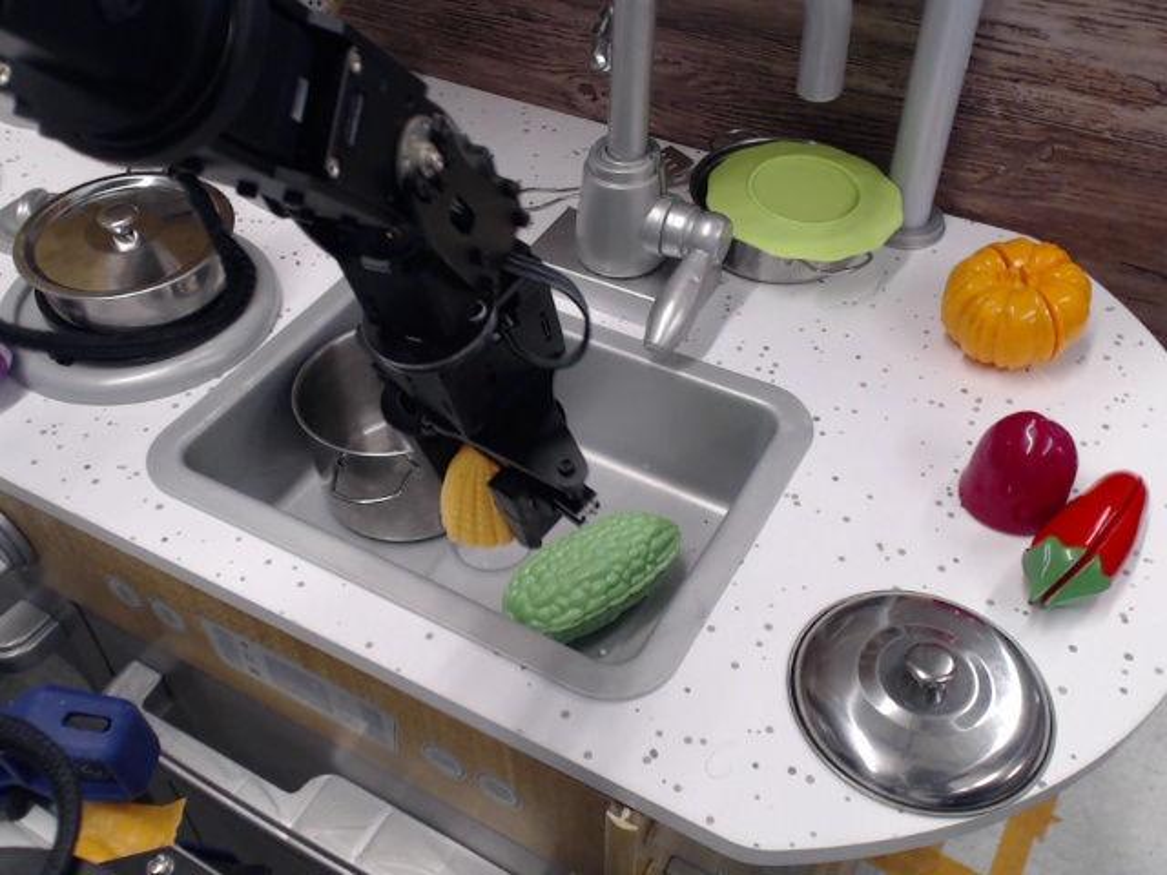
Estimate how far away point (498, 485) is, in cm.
36.3
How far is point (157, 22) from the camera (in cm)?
18.6
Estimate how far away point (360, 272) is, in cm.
29.8
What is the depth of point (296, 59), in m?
0.229
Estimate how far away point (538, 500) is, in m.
0.364
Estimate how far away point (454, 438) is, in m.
0.413
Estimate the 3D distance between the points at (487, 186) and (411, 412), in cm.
11.1
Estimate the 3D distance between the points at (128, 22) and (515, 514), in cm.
22.1
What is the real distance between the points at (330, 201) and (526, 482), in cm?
13.5
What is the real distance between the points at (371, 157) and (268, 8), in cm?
4.0
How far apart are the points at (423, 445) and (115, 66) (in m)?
0.229
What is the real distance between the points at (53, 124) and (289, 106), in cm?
4.6
